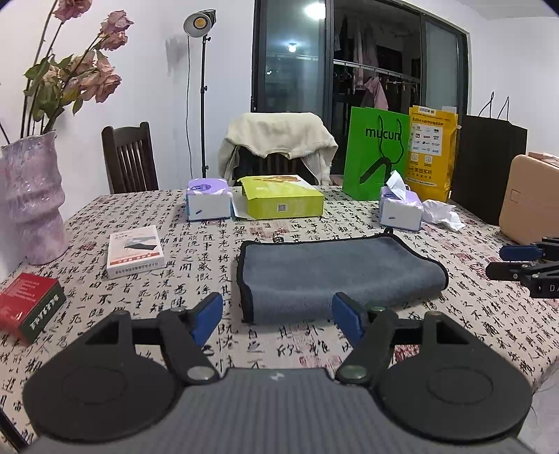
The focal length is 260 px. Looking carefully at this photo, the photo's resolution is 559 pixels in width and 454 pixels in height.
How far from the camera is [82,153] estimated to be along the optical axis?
2.037 ft

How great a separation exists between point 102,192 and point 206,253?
2.076 ft

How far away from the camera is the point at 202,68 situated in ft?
4.85

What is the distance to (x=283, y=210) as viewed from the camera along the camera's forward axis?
1.885 feet

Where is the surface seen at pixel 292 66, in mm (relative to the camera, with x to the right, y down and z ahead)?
(130, -1414, 1894)

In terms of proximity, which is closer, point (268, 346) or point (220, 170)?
point (268, 346)

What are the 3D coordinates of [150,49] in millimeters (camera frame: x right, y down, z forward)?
(-702, -1011, 1048)

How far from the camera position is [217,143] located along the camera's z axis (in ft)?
6.00

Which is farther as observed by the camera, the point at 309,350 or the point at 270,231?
the point at 270,231

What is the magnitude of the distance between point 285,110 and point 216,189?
1802 mm

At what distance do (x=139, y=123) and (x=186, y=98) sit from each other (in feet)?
2.21

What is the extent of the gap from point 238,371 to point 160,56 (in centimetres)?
176.9

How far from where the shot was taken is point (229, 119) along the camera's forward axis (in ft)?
5.99

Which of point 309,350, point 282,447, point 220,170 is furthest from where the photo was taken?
point 220,170

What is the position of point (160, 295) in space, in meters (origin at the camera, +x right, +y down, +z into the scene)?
(-0.159, 0.085, 0.324)

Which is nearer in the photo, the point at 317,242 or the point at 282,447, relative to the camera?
the point at 282,447

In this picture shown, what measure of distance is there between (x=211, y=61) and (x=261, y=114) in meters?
0.71

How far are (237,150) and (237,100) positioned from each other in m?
0.70

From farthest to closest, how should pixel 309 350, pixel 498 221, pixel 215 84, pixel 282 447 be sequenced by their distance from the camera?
1. pixel 215 84
2. pixel 498 221
3. pixel 309 350
4. pixel 282 447

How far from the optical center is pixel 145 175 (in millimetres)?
1104

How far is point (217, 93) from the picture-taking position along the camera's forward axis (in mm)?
1702

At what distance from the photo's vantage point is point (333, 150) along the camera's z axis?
60.67 inches

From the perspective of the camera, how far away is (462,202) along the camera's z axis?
75.4cm
